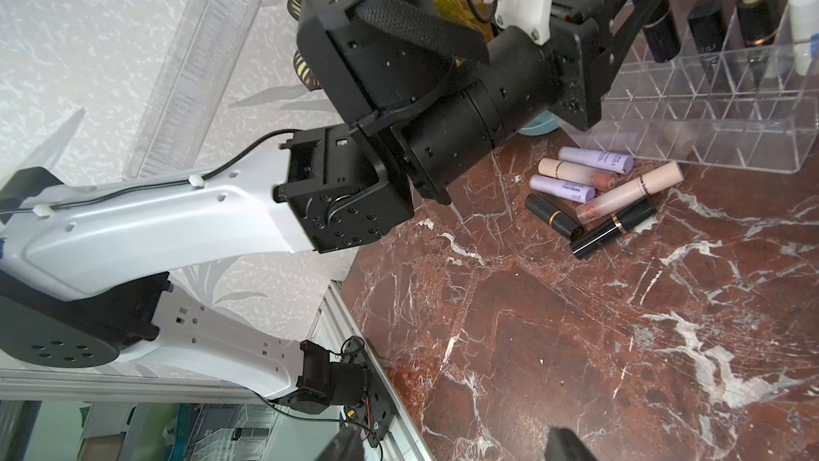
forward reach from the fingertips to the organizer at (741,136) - 212 mm
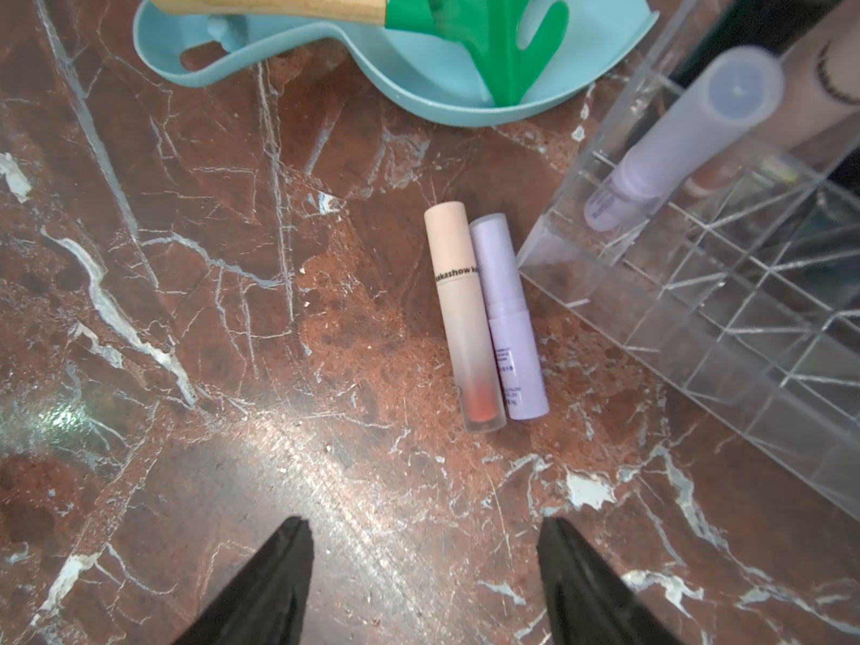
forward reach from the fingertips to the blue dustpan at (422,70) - 138 mm
